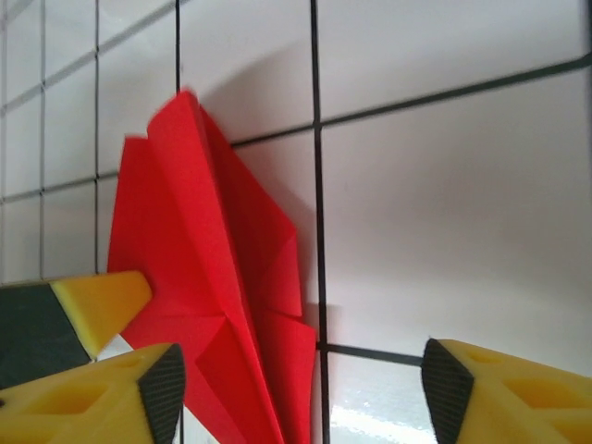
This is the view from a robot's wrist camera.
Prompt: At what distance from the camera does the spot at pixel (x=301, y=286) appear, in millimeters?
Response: approx. 170 millimeters

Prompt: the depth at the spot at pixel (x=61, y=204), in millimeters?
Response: approx. 315 millimeters

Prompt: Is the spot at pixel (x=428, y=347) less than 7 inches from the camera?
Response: yes

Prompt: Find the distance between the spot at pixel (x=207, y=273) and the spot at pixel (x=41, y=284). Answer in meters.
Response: approx. 0.068 meters

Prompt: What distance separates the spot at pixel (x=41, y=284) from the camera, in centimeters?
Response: approx. 14.5 centimeters

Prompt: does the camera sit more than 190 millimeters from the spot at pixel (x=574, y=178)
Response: no

